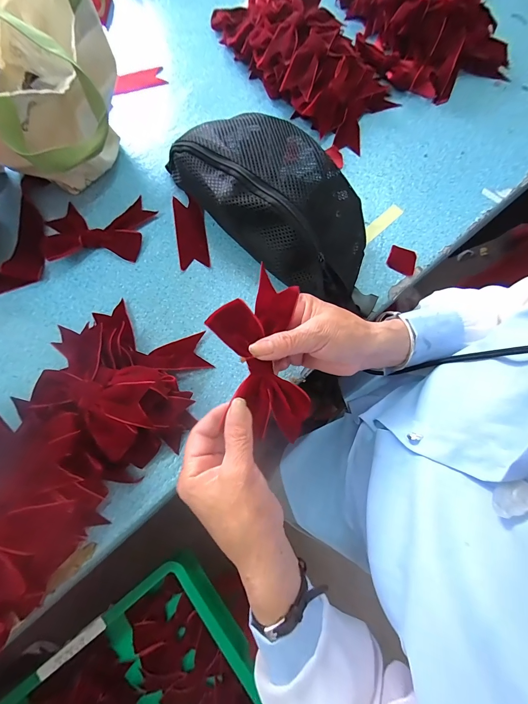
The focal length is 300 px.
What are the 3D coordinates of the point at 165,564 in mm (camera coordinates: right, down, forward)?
(-144, 312, 446)

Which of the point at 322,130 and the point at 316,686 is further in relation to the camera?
the point at 322,130

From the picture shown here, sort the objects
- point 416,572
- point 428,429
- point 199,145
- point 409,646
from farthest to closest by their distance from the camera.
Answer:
point 199,145 > point 428,429 > point 416,572 > point 409,646

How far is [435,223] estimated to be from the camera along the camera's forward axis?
0.396 m

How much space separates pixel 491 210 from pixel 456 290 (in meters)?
0.153

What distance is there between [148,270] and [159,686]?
0.620 metres

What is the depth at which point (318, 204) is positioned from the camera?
1.058 feet

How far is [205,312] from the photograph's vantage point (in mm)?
373

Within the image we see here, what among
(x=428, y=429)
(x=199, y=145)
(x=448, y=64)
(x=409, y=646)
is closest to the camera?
(x=409, y=646)

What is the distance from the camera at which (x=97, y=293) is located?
382mm

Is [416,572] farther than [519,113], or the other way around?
[519,113]

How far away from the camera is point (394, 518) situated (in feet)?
0.778

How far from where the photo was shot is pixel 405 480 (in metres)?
0.244

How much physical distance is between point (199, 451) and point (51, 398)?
16.2 cm

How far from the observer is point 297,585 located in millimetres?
227

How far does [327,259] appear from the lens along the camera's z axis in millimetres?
332

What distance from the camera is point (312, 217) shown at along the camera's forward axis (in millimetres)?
318

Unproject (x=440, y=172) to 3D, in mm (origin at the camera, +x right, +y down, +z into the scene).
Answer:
(242, -246, 416)

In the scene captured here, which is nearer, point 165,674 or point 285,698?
point 285,698

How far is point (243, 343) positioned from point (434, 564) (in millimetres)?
200

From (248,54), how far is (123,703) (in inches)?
38.79

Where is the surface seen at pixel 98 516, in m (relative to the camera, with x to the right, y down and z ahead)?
(-0.171, 0.171, 0.314)

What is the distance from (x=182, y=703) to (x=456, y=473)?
0.576 m
